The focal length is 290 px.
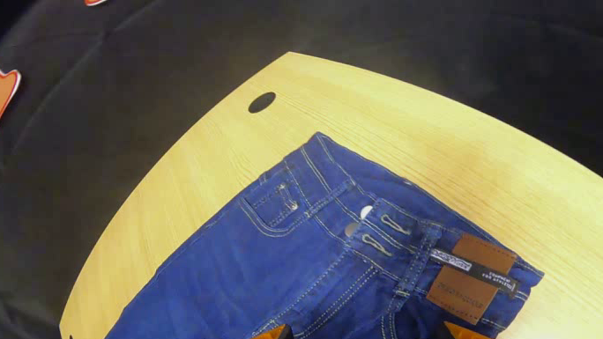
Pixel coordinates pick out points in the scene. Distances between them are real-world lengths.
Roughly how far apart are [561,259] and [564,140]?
611mm

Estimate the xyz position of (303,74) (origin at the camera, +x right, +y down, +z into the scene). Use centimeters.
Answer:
(-0.3, -19.9, 49.5)

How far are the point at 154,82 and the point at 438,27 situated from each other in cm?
60.6

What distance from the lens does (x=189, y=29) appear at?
433 millimetres

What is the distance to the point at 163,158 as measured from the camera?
565 millimetres

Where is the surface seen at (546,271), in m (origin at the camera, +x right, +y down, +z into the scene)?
(0.181, 0.082, 0.138)

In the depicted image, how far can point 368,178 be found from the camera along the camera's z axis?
0.877 ft

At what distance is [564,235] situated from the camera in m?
0.146

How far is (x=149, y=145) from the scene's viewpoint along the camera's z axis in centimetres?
53.3

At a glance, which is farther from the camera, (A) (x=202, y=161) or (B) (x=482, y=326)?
(A) (x=202, y=161)

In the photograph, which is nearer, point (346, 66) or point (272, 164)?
point (272, 164)

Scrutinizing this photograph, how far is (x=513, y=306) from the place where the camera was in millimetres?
113

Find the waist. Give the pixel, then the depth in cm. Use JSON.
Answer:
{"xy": [391, 226], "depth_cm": 20.4}

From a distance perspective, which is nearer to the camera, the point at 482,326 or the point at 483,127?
the point at 482,326

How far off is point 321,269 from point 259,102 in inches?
14.73

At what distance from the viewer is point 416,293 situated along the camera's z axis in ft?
0.519

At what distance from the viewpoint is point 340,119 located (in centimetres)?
36.0

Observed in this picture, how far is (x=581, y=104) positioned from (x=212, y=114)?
0.808 metres
